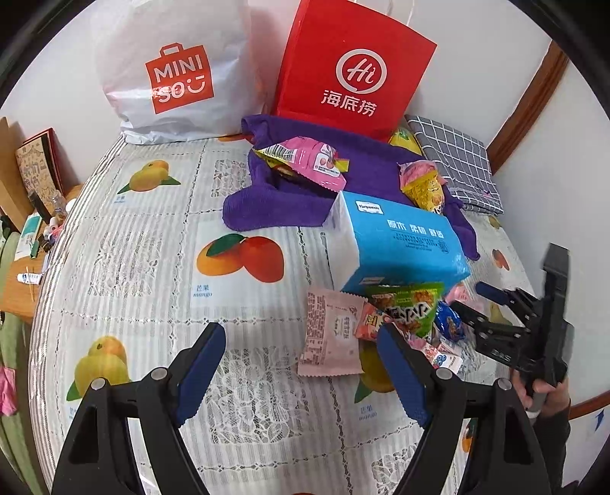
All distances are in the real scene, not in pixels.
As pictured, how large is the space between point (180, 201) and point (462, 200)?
0.480 m

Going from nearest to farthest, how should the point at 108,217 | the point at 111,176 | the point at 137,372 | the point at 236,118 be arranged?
the point at 137,372
the point at 108,217
the point at 111,176
the point at 236,118

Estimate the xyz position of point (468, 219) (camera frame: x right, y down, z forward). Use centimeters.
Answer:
(35.3, -9.4, 39.5)

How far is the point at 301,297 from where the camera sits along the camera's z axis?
20.9cm

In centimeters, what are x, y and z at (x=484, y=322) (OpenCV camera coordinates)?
(19.2, 6.1, 18.4)

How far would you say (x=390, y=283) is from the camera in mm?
204

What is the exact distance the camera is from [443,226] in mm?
232

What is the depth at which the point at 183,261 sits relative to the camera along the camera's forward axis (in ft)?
0.644

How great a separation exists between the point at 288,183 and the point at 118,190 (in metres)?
0.223

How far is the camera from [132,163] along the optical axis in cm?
24.8

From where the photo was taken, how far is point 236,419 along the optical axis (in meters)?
0.139

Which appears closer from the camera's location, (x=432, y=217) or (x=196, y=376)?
(x=196, y=376)

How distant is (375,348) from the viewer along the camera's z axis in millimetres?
194

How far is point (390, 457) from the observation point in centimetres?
14.0

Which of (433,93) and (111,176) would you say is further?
(433,93)

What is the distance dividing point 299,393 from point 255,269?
11.4cm

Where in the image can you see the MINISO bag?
(171, 72)

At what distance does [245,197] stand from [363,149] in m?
0.274
